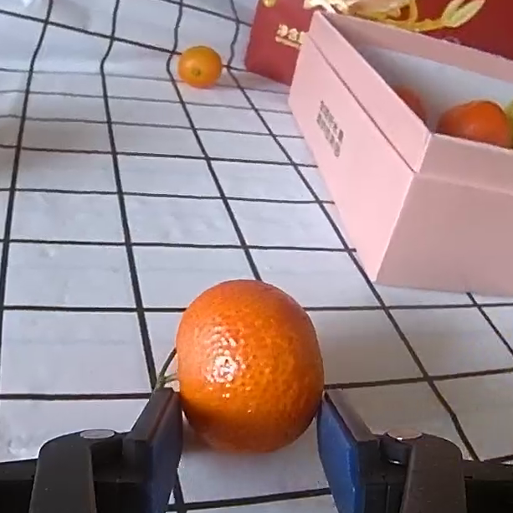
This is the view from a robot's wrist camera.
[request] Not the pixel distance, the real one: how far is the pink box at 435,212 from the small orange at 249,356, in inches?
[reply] 5.1in
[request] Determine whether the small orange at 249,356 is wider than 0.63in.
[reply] yes
